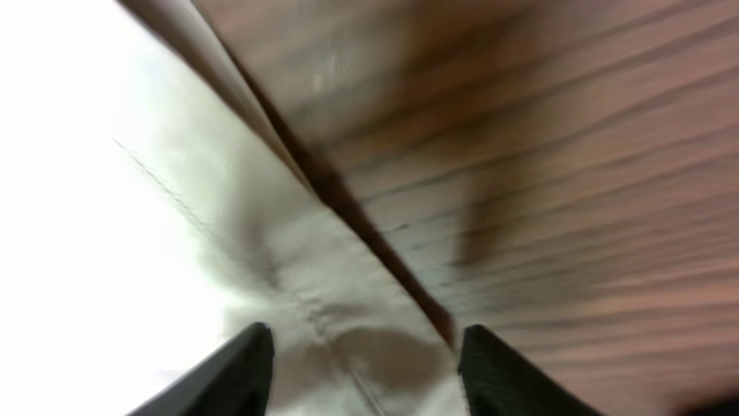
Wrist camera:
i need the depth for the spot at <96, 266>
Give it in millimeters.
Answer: The spot at <96, 266> sits 121 millimeters from the camera.
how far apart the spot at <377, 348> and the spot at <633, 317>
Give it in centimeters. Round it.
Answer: The spot at <633, 317> lies at a distance from the spot at <377, 348> of about 8 centimeters.
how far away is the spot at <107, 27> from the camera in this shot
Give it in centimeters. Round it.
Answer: From where the picture was taken, the spot at <107, 27> is about 9 centimeters away.
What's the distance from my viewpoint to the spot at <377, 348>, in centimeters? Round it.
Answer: The camera sees the spot at <377, 348> at a depth of 12 centimeters.
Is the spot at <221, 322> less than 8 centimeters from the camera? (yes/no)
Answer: no
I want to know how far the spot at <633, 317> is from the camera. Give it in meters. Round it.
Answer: The camera is separated from the spot at <633, 317> by 0.11 meters.
